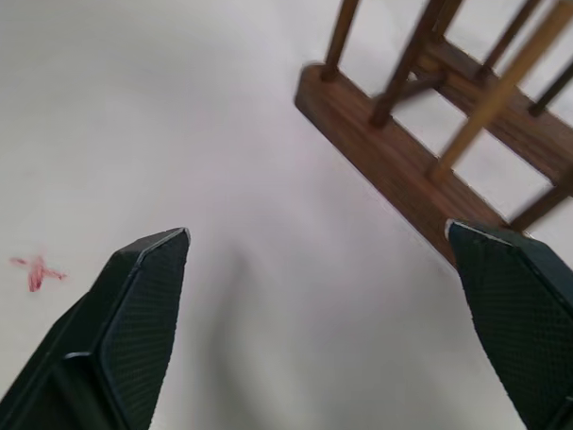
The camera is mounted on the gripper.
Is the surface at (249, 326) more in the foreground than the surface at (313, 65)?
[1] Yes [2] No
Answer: 1
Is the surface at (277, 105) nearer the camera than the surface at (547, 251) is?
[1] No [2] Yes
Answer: 1
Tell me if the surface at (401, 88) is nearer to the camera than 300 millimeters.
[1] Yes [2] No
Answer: 1
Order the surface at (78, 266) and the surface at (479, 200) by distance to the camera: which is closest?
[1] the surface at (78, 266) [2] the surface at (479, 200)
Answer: 1
